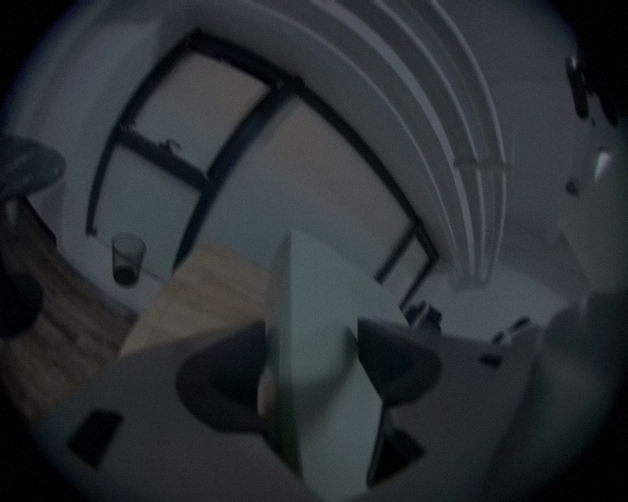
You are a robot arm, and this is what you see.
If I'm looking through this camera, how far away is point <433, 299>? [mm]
1621mm
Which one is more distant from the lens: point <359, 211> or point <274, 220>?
Point <359, 211>
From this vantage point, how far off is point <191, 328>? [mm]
220mm
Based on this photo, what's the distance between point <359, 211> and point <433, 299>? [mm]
1626mm
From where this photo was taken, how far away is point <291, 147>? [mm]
829mm
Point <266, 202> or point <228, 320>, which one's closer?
Point <228, 320>
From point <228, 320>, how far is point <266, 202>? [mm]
779mm
